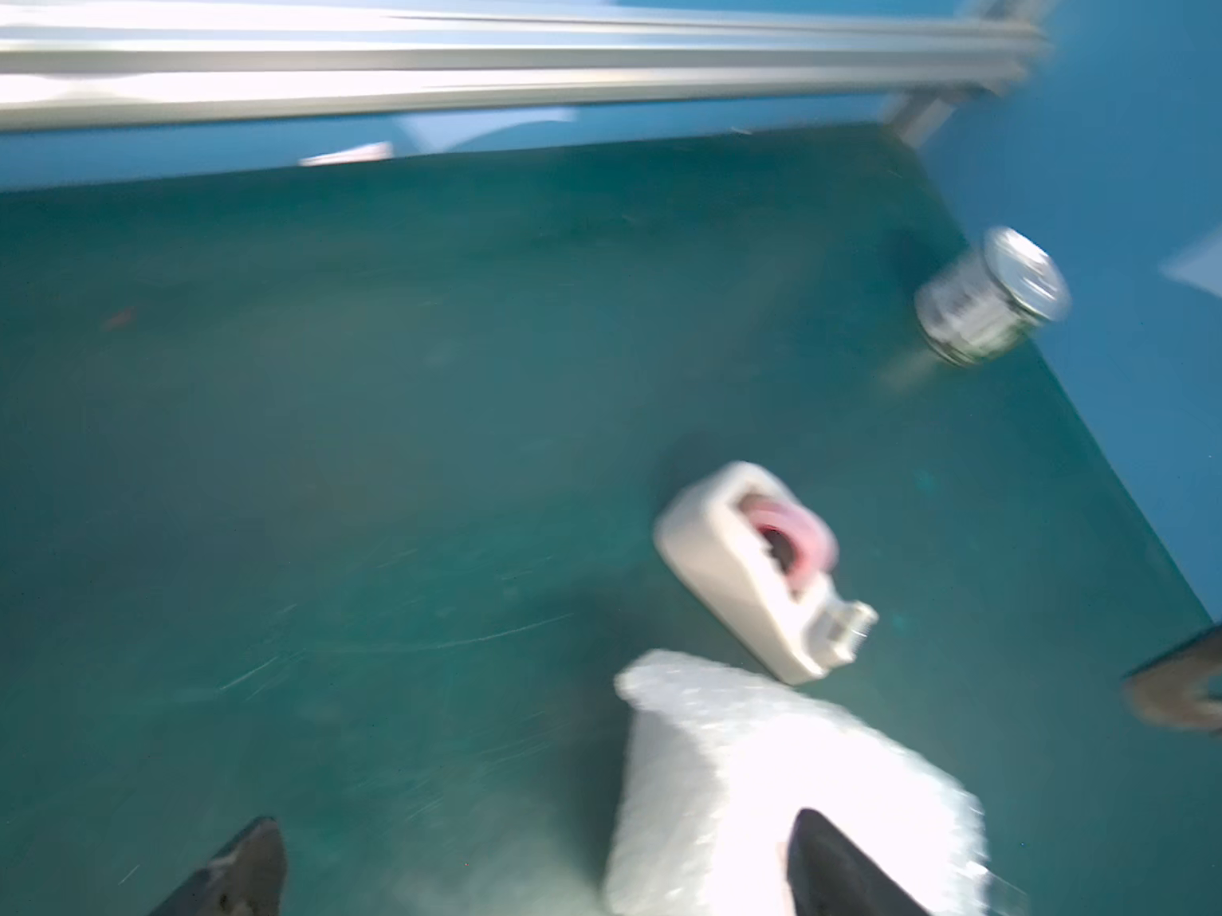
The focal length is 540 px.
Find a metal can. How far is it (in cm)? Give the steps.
Pixel: (992, 299)
Opposite edges: (955, 260), (1022, 340)
Span in the image = sqrt((1022 - 955)**2 + (340 - 260)**2) = 104 px
Physical span ~ 7.7 cm
Distance from the camera = focal length * physical span / span in the image = 540 * 7.7 / 104 = 40.0 cm
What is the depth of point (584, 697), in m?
0.272
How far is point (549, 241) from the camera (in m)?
0.350
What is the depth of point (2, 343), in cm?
24.2
